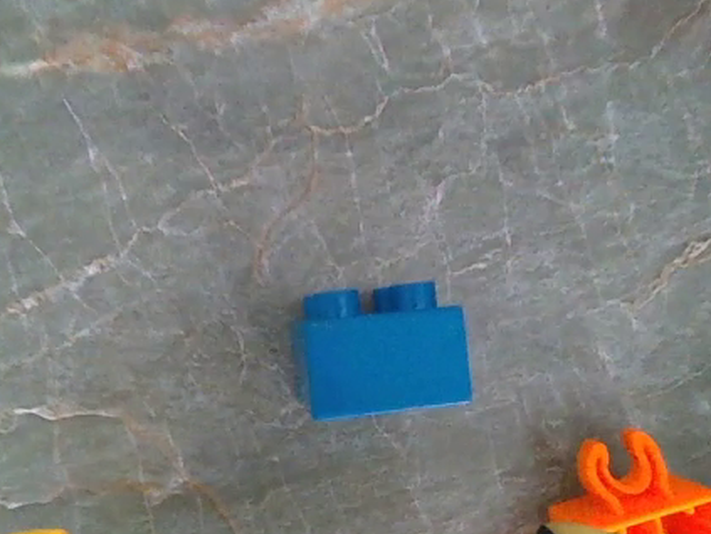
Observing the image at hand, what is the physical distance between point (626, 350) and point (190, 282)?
4.29 inches

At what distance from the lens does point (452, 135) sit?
0.545 feet

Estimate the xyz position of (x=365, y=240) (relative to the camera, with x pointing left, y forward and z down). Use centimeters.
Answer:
(-0.2, 16.0, -0.6)

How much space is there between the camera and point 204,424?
150 mm

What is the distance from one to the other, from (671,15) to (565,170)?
0.049 meters

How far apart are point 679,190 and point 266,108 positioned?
106 mm

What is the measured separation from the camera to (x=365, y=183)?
161 millimetres

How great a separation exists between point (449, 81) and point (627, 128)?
4.7 centimetres

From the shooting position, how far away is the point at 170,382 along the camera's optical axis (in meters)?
0.149

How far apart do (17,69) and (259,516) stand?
0.388ft

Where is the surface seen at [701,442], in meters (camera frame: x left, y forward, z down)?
(-0.087, 0.173, 0.045)

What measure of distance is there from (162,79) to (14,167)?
40 millimetres

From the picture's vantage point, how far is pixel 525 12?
6.77 inches

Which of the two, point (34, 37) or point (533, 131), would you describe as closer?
point (34, 37)

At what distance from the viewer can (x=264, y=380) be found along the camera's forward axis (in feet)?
0.504

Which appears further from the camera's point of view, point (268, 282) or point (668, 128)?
point (668, 128)

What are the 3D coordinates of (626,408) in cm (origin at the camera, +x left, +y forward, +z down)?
(-6.7, 17.0, 3.6)

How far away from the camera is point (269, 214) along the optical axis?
0.156 metres

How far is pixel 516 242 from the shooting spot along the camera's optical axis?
0.167 meters

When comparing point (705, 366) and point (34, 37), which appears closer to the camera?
point (34, 37)

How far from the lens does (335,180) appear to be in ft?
0.525
